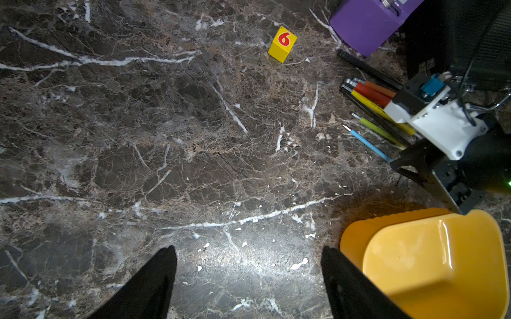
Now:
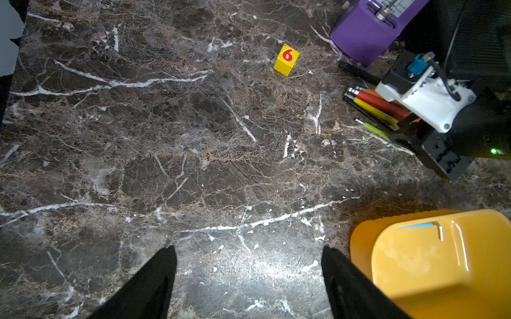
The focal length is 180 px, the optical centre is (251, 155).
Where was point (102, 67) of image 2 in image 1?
[70, 39]
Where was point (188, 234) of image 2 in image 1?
[171, 231]
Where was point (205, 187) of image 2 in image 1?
[190, 181]
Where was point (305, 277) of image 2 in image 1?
[294, 275]
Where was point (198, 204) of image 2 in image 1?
[182, 199]
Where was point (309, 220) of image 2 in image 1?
[300, 217]
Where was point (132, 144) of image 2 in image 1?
[106, 131]
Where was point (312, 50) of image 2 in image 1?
[310, 35]
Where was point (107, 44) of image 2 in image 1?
[76, 13]
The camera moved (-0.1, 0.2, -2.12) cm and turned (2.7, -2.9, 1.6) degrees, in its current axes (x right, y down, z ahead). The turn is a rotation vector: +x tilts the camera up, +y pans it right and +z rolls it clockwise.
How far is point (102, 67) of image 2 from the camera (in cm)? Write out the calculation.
Same point in image 1: (70, 39)
Lens distortion: small, but non-square pixels can throw off triangulation
Estimated depth: about 27.9 cm
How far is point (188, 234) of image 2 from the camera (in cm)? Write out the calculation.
Same point in image 1: (171, 231)
Lens distortion: small
With the camera's turn undone = (171, 231) rotated by (-2.7, 2.9, -1.6) degrees = (182, 242)
Disparity in y = 242 - 234 = 8 px, too small to triangulate
Estimated depth: about 26.9 cm
